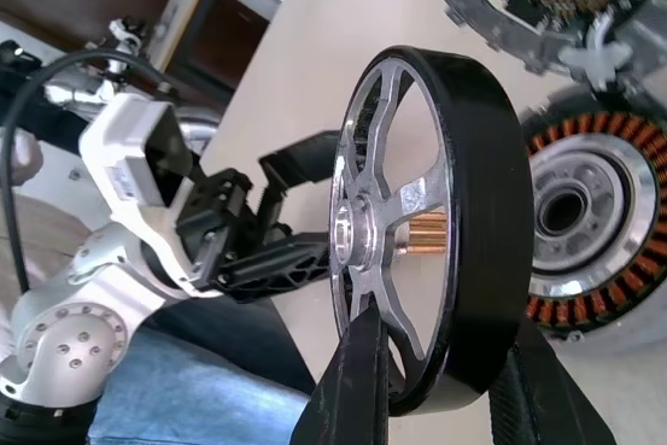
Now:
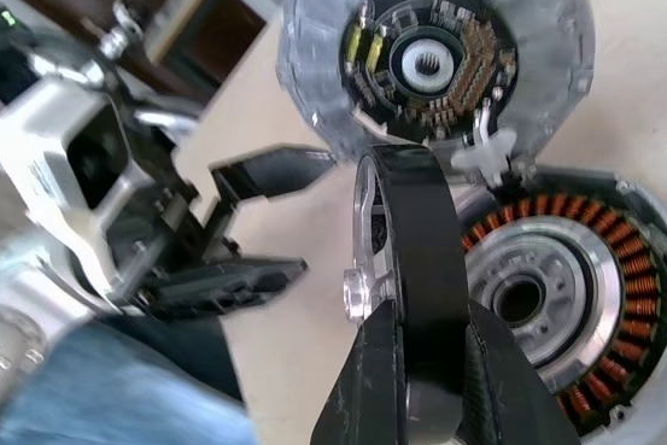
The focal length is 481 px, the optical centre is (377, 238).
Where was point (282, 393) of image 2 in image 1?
hidden
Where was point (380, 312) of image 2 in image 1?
on the gripper
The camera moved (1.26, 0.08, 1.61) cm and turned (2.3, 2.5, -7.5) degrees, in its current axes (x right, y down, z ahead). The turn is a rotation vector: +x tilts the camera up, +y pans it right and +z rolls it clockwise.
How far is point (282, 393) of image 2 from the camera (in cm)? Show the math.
In image 1: hidden, so can't triangulate
Depth by eye ≈ 24.1 cm
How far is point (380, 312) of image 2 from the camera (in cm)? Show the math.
In image 1: it moves with the camera, so can't triangulate
Depth by eye ≈ 8.6 cm
